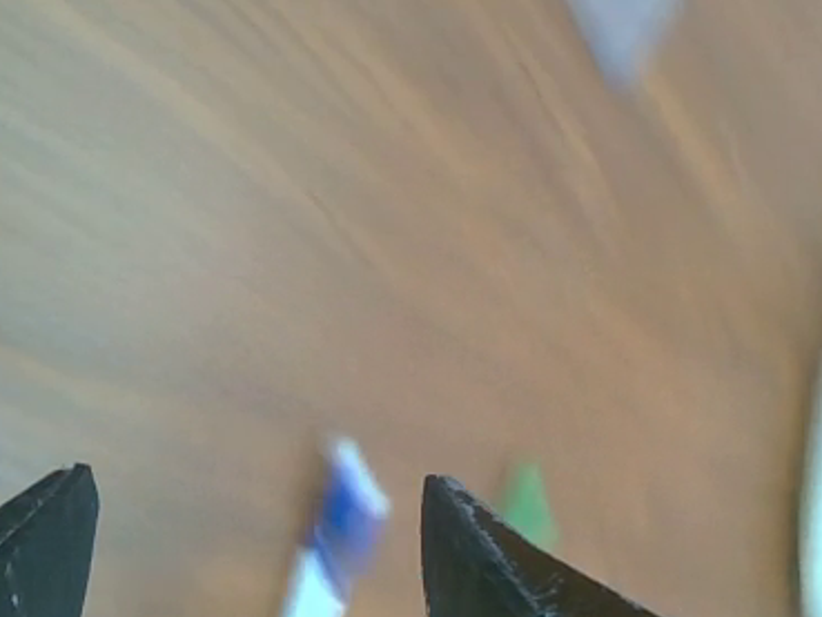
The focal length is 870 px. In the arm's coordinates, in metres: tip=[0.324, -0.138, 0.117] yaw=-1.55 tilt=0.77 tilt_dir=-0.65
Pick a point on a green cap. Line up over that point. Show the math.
Green cap: at (529, 511)
Spot straight below the gripper: (64, 358)
Error right in the image ≈ 0.186 m
Error up in the image ≈ -0.091 m
Image right, in the arm's axes = (cos(yaw), sin(yaw)) = (cos(-1.55), sin(-1.55)) = (0.021, -1.000)
Image up, in the arm's axes = (-sin(yaw), cos(yaw)) = (1.000, 0.021)
Move = error right × image right + error up × image up = 0.186 × (0.021, -1.000) + (-0.091) × (1.000, 0.021) = (-0.087, -0.188) m
Target = tip + move = (0.324, -0.138) + (-0.087, -0.188) = (0.237, -0.326) m
Distance to move = √((-0.087)² + (-0.188)²) = 0.207 m
Already lined up (within 0.02 m)? 0.207 ≥ 0.02, so no
